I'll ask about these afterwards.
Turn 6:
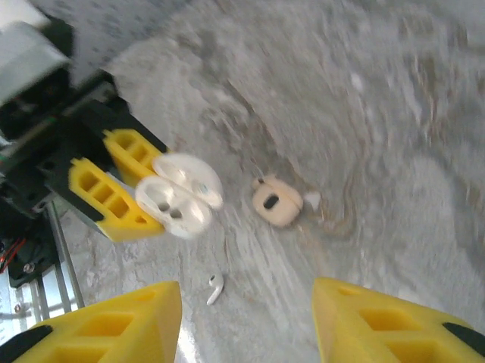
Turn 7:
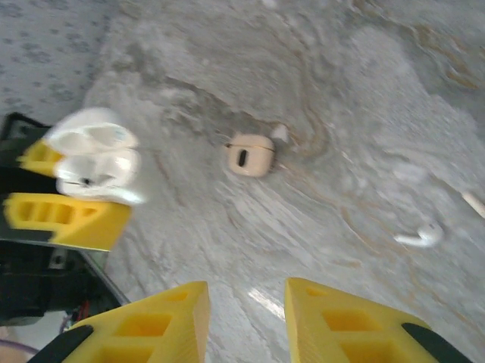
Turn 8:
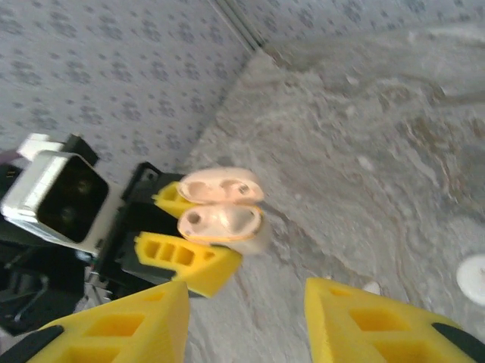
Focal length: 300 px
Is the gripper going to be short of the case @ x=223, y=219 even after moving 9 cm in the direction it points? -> No.
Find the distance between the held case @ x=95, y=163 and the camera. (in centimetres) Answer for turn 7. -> 14.3
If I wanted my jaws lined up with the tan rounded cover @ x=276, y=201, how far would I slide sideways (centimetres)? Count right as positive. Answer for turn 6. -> +3.5
